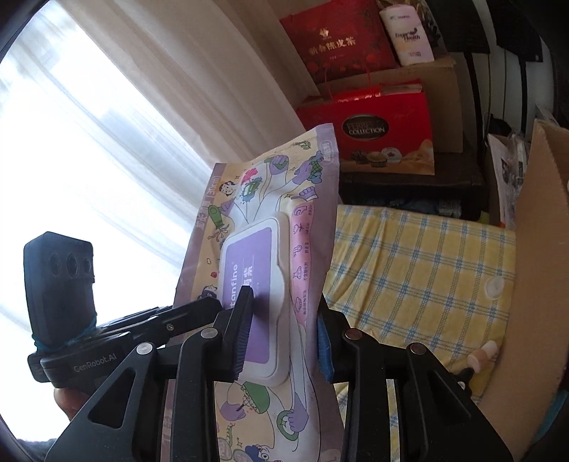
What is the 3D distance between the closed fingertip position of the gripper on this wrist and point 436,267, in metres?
0.20

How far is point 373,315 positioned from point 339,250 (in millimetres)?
103

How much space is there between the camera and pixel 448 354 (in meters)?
0.15

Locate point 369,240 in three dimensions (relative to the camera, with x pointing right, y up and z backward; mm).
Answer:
(119, -6, -272)

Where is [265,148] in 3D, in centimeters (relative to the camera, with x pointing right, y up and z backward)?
(-2.8, 17.9, -42.2)

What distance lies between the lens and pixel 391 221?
10.54 inches

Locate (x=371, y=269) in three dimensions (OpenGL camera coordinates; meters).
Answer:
(0.113, -0.041, -0.251)

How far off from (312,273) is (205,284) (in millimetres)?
91

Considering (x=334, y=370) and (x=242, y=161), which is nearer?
(x=334, y=370)

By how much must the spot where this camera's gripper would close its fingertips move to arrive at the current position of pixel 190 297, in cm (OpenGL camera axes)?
(-6.7, -1.0, -2.2)

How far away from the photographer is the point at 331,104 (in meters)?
0.43

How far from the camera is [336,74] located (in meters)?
0.42

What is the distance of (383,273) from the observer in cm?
23.9

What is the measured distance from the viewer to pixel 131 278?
41.0 centimetres

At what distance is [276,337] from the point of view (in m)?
0.10

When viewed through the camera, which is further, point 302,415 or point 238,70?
point 238,70

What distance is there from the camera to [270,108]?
0.38 metres

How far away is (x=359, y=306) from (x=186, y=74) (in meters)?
0.43

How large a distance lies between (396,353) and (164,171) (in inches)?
15.31

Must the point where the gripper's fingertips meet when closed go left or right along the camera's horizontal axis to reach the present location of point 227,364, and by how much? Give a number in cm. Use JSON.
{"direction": "left", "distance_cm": 1.9}

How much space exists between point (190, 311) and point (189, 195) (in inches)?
11.84

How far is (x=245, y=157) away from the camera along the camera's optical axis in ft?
1.19

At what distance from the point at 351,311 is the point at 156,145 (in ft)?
1.21

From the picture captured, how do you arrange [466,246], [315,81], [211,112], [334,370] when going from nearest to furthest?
1. [334,370]
2. [466,246]
3. [211,112]
4. [315,81]

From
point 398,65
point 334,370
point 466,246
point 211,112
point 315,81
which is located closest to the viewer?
point 334,370

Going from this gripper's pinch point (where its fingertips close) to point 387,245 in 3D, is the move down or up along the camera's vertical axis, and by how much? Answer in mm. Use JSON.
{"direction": "up", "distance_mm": 24}

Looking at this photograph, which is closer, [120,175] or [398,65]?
[120,175]
